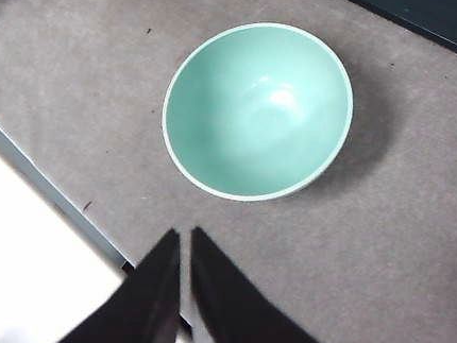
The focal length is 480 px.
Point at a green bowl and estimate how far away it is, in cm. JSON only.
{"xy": [257, 108], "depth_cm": 35.6}
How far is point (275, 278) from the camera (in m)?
0.315
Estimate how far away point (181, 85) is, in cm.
34.1
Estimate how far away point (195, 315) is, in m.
0.110
